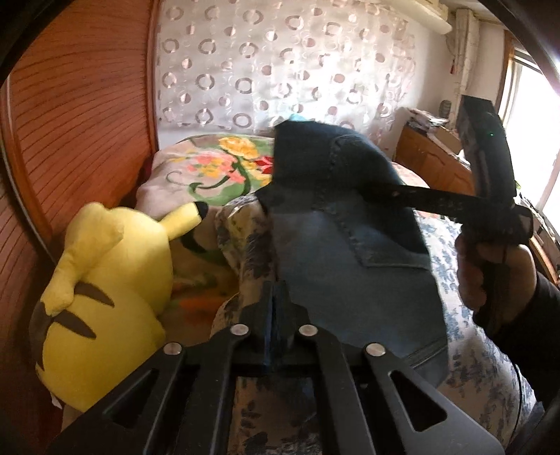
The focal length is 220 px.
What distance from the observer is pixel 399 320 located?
0.425 feet

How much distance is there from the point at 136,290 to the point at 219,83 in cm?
171.1

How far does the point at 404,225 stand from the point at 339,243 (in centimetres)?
7.0

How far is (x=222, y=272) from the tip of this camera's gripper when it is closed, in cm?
31.8

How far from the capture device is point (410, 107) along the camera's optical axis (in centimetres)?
157.7

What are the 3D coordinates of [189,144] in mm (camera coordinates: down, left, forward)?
(-416, 378, 864)

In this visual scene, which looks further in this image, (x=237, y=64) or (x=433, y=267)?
(x=237, y=64)

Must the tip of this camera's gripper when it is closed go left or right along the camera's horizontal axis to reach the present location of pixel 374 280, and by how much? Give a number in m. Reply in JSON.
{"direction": "right", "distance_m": 0.076}

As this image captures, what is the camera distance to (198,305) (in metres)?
0.371

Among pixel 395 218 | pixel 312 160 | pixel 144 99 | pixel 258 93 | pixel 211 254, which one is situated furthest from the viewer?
pixel 258 93

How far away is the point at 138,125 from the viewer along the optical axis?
0.656 m

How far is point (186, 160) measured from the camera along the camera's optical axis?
739 mm

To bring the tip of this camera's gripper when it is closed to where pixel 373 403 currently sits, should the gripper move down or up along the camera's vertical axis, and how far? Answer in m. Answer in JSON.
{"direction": "down", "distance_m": 0.017}

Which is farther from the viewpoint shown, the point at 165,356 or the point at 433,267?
the point at 433,267

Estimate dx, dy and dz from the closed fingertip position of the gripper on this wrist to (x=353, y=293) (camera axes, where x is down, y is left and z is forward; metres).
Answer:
(0.004, -0.056, 0.012)

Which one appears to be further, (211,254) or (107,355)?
(211,254)

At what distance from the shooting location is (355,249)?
6.64 inches

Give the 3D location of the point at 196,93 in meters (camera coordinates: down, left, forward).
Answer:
(-1.159, 0.627, 1.402)

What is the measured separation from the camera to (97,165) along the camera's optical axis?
0.457m

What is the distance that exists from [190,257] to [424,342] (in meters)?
0.447

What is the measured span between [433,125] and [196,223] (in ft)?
6.948

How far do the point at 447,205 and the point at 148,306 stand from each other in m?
0.418

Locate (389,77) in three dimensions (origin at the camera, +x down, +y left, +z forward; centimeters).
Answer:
(-144.1, -103.4, 136.3)

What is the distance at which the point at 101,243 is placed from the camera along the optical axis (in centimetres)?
25.3

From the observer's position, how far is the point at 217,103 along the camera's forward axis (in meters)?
1.495

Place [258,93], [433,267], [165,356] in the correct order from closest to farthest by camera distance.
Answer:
[165,356]
[433,267]
[258,93]

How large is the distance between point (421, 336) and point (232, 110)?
1879 millimetres
